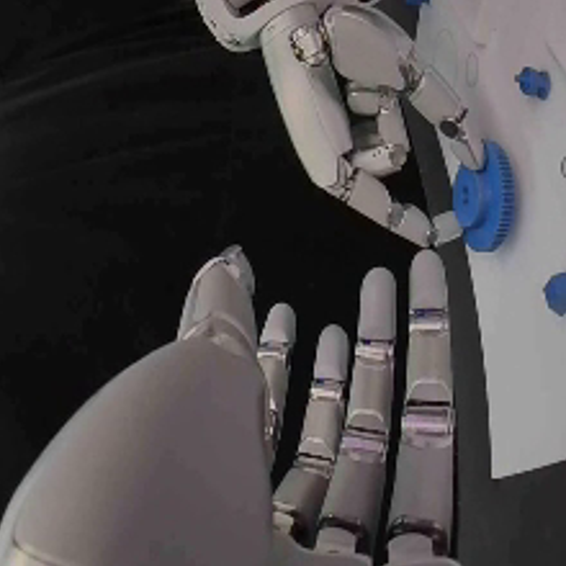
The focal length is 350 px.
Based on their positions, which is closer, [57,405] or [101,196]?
[57,405]

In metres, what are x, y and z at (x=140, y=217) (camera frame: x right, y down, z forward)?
(-0.328, -0.128, 0.764)

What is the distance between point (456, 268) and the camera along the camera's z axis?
1.070 ft

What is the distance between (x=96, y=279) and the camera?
2.326 ft

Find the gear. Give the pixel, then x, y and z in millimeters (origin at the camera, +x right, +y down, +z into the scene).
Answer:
(487, 194), at (146, -50, 231)

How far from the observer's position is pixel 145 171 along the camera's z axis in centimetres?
81.9

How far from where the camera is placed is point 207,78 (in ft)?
3.072

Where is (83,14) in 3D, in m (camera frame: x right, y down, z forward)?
(-0.712, -0.867, 1.061)

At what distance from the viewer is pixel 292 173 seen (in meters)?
0.773

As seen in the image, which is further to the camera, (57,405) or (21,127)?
(21,127)

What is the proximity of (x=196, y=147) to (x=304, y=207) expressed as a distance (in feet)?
1.006

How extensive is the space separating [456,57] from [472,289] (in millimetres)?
170

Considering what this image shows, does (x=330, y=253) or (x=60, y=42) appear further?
(x=60, y=42)

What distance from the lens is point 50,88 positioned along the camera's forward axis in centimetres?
104.2

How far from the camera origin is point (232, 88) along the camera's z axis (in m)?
0.907

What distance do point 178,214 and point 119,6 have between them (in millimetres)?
854

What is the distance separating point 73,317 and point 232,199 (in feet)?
1.374

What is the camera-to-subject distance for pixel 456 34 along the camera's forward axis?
0.292 meters
